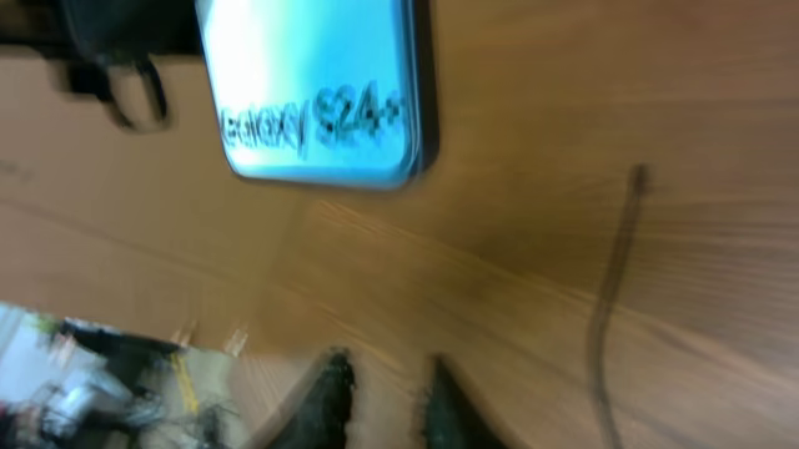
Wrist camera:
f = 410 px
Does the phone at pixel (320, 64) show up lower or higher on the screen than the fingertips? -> Higher
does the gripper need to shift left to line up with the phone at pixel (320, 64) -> Yes
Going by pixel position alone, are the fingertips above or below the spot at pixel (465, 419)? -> Above
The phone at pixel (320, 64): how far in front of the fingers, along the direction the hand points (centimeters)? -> 1 centimeter
